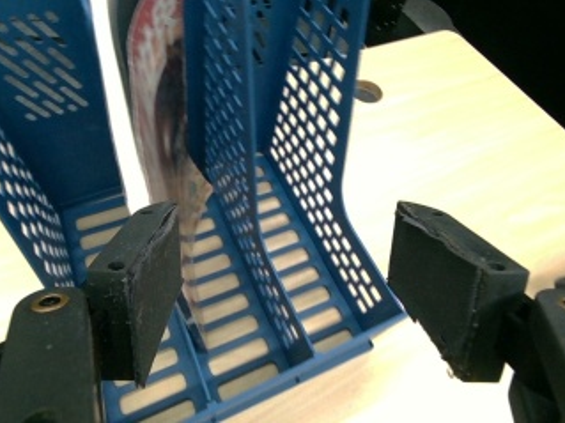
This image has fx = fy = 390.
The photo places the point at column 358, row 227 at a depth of 460 mm.
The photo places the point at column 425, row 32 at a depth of 1700 mm.
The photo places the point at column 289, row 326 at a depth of 327 mm.
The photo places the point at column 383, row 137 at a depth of 543 mm.
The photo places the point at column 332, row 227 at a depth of 385 mm.
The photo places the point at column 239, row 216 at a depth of 370 mm.
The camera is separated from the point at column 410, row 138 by 549 mm.
